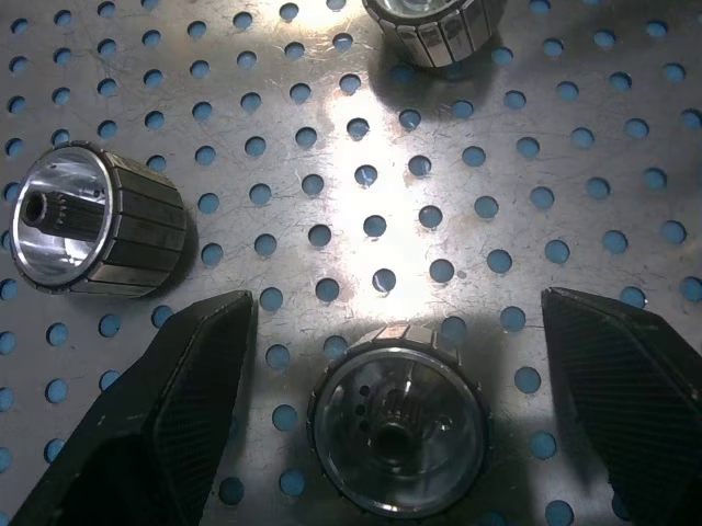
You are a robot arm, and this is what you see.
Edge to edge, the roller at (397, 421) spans 1.3 inches.
